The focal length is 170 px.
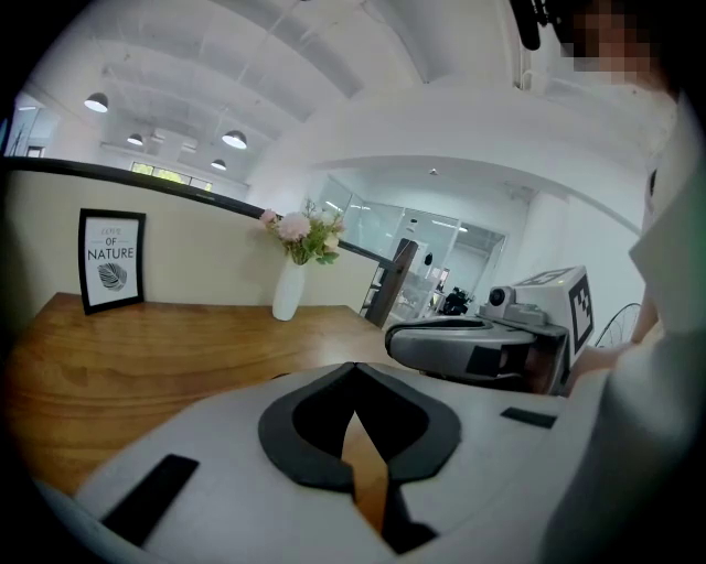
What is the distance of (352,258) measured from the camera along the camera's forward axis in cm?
78.8

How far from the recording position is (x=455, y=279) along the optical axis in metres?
3.719

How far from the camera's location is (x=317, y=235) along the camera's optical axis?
0.385m

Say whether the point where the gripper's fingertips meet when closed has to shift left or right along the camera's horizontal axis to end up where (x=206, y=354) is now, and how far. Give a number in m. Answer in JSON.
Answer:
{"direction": "left", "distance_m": 0.280}

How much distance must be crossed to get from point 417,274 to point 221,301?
337.8 cm

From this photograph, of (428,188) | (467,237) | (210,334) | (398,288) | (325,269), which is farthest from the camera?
(467,237)

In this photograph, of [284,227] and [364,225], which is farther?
[364,225]

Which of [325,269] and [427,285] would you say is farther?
[427,285]

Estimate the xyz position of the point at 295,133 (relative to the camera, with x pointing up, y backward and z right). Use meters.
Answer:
(3.386, -2.952, -1.338)

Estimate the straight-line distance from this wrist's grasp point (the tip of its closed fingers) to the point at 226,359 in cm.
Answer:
29.5

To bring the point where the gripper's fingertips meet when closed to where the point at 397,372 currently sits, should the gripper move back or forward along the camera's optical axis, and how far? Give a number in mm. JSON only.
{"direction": "back", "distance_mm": 24}

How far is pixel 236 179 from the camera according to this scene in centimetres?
388.3

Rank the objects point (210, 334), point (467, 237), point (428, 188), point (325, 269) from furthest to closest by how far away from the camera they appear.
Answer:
point (467, 237)
point (428, 188)
point (325, 269)
point (210, 334)

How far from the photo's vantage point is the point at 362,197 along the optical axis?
153.77 inches

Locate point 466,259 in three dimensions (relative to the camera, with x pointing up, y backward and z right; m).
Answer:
(0.528, -3.556, 2.710)

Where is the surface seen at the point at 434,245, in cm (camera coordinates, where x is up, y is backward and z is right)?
(74.0, -316.1, 163.9)

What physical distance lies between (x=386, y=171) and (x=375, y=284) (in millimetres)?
3065

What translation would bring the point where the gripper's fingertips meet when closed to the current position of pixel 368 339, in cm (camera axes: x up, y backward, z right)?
(-14.5, -43.2, 4.4)

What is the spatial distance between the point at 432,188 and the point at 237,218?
359.6cm

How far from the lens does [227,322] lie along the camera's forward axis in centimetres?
34.4

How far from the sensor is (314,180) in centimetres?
303.6

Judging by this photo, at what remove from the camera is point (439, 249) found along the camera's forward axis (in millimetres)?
3095

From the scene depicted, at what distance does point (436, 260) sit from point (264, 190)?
14.542 feet

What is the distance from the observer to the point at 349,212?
385.2cm

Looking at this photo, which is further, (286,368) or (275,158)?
(275,158)

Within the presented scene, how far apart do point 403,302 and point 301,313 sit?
10.408ft

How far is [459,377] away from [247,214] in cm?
53.2
